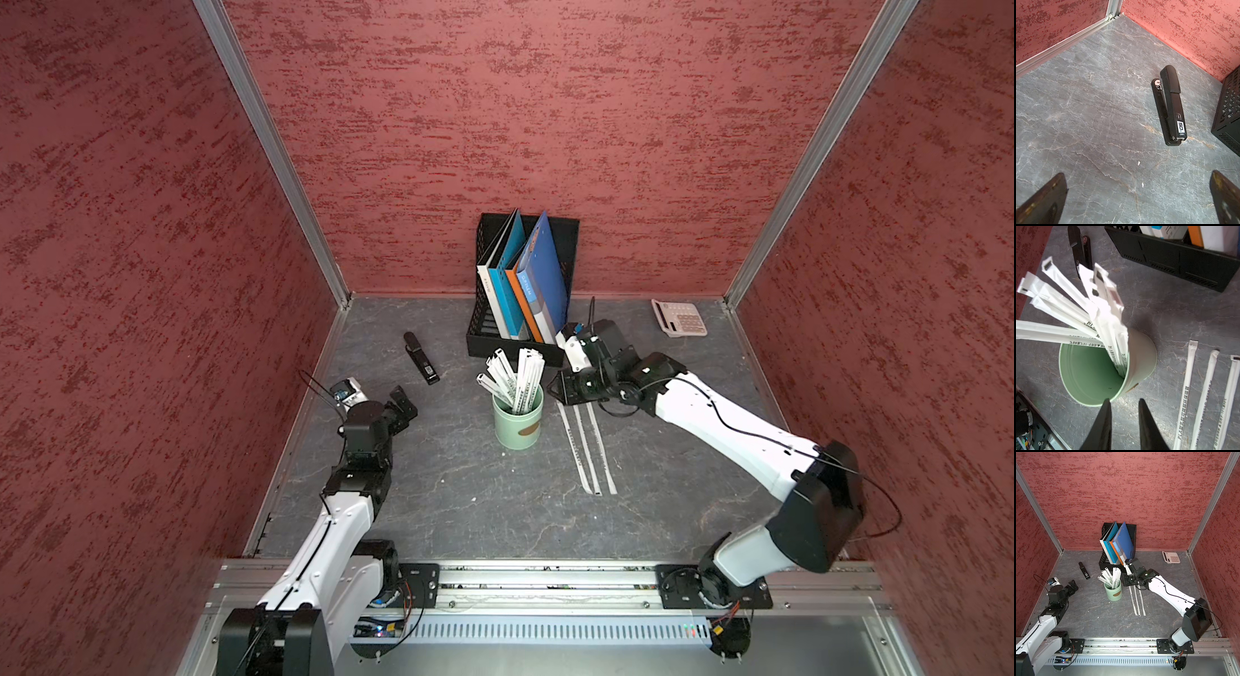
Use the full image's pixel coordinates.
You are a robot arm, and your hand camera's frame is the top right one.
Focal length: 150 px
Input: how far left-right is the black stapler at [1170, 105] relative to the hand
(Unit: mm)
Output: 62 mm to the right
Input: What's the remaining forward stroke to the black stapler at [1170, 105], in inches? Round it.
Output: 7 in
